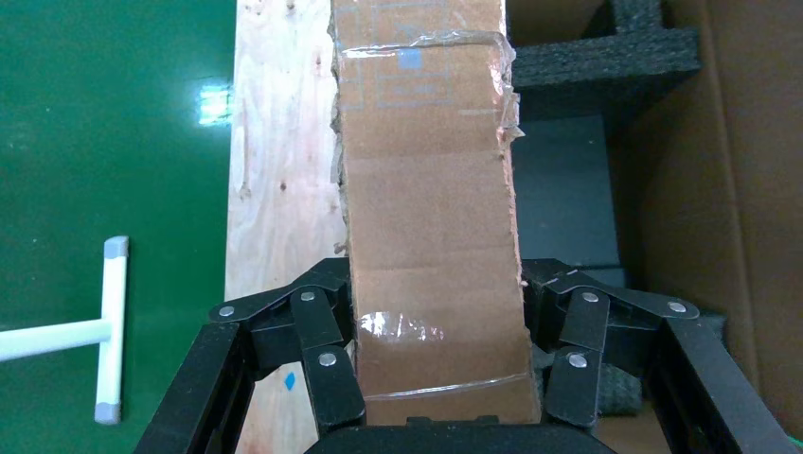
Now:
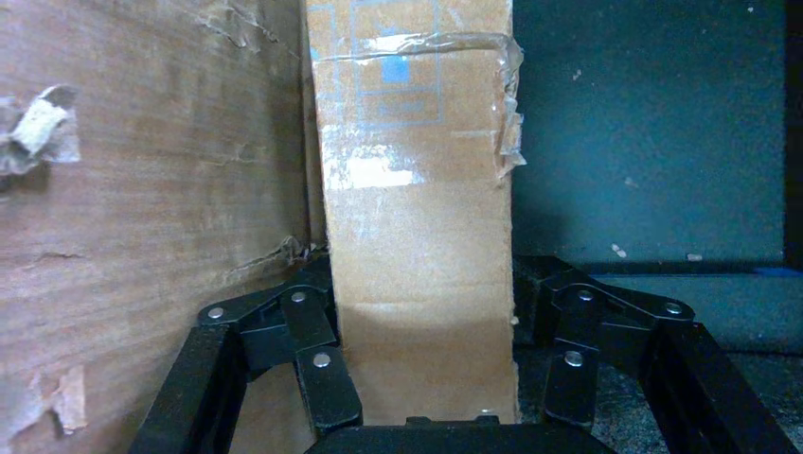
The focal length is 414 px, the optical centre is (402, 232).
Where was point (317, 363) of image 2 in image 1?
on the gripper
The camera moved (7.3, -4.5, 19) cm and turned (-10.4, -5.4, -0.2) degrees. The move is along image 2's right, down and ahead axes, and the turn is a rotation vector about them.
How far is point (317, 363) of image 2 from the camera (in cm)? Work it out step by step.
In image 1: it moves with the camera, so can't triangulate
Depth by eye ≈ 9.3 cm
